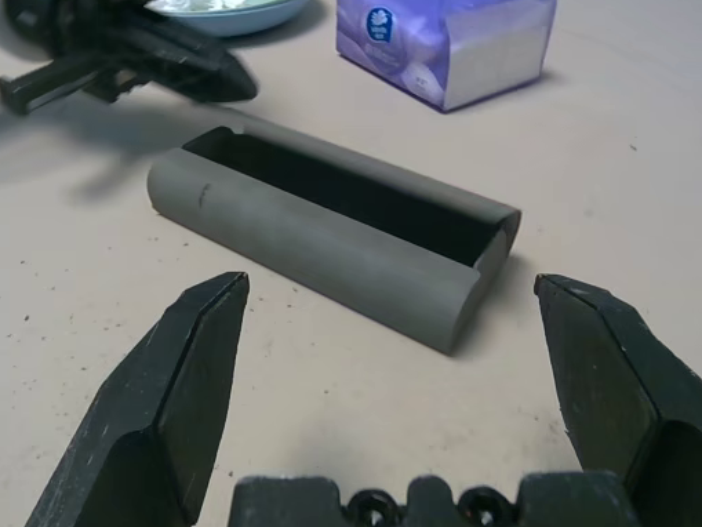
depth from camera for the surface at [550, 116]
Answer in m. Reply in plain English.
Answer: The camera sees the surface at [550, 116] at a depth of 0.343 m.
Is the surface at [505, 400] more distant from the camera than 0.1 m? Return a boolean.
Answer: True
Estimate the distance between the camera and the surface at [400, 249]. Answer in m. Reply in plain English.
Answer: The z-distance from the camera to the surface at [400, 249] is 0.196 m.
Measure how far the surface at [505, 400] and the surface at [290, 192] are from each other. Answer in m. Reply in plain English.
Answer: Measured in 3D, the distance from the surface at [505, 400] to the surface at [290, 192] is 0.116 m.
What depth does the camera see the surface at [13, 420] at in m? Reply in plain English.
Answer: The camera sees the surface at [13, 420] at a depth of 0.165 m.
